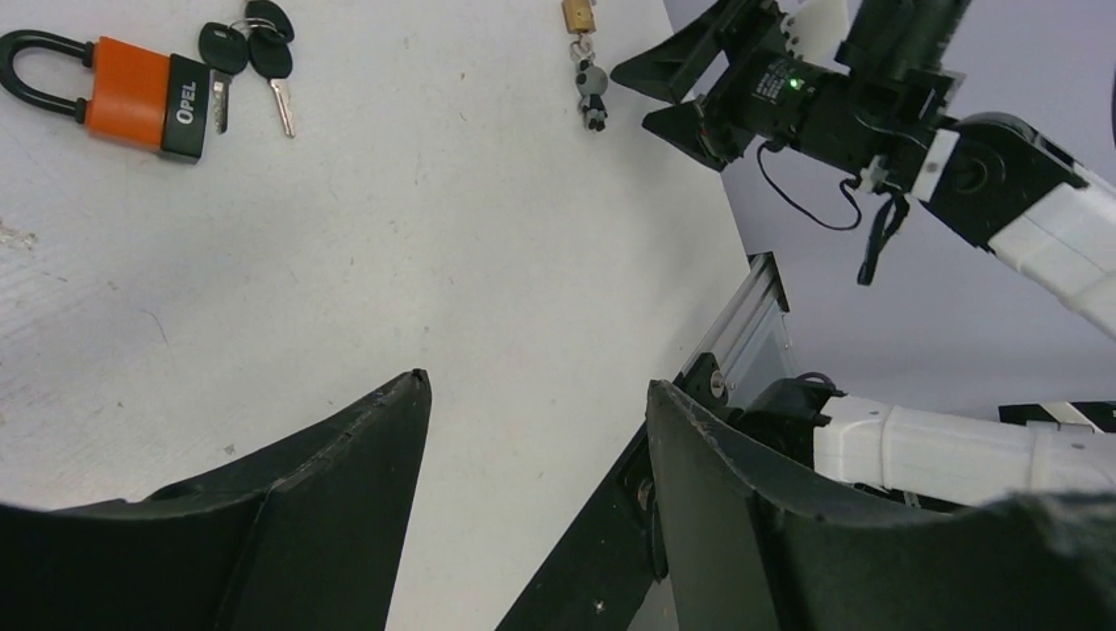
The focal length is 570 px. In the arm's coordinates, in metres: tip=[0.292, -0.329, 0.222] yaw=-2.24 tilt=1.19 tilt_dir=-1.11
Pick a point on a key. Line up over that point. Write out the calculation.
Key: pixel (223, 42)
Spot straight below the gripper: (248, 383)
Gap right in the picture ≈ -0.028 m
Gap up in the picture ≈ 0.171 m
Picture right, in the arm's axes = (cos(yaw), sin(yaw)) = (cos(-2.24), sin(-2.24)) = (-0.620, -0.784)
Picture up, in the arm's axes = (-sin(yaw), cos(yaw)) = (0.784, -0.620)
Move = gap right × picture right + gap up × picture up = -0.028 × (-0.620, -0.784) + 0.171 × (0.784, -0.620) = (0.151, -0.084) m
New position = tip + move = (0.292, -0.329) + (0.151, -0.084) = (0.443, -0.413) m
Distance to move = √(0.151² + (-0.084)²) = 0.173 m
Lined up already (within 0.02 m)? 0.173 ≥ 0.02, so no
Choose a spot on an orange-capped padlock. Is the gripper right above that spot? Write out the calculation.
Orange-capped padlock: pixel (145, 108)
Spot straight below the gripper: (248, 383)
Gap right in the picture ≈ -0.059 m
Gap up in the picture ≈ 0.119 m
Picture right, in the arm's axes = (cos(yaw), sin(yaw)) = (cos(-2.24), sin(-2.24)) = (-0.620, -0.784)
Picture up, in the arm's axes = (-sin(yaw), cos(yaw)) = (0.784, -0.620)
Move = gap right × picture right + gap up × picture up = -0.059 × (-0.620, -0.784) + 0.119 × (0.784, -0.620) = (0.130, -0.028) m
New position = tip + move = (0.292, -0.329) + (0.130, -0.028) = (0.422, -0.357) m
Distance to move = √(0.130² + (-0.028)²) = 0.133 m
Lined up (within 0.02 m)? 0.133 ≥ 0.02, so no
